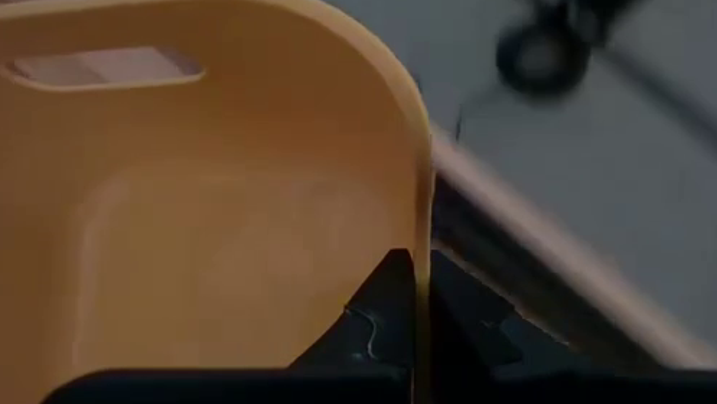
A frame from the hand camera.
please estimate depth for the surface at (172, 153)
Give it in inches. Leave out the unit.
5.9

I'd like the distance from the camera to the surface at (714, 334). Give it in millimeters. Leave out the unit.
1132

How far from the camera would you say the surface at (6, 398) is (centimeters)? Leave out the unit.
14.3

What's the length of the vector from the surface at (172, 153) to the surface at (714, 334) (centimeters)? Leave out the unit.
139.7

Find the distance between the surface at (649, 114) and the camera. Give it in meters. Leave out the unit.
1.296

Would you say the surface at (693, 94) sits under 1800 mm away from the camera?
yes

